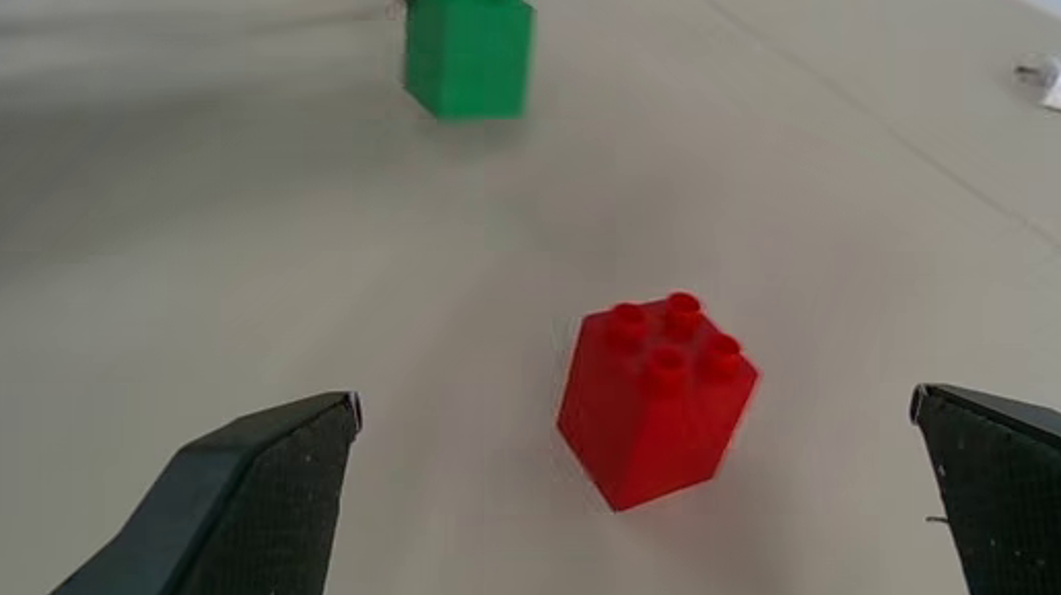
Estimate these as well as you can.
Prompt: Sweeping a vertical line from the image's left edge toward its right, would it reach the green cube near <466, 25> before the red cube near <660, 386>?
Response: yes

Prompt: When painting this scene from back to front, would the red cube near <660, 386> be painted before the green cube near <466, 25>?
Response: no

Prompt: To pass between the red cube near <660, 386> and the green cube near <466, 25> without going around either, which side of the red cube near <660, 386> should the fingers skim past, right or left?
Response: left

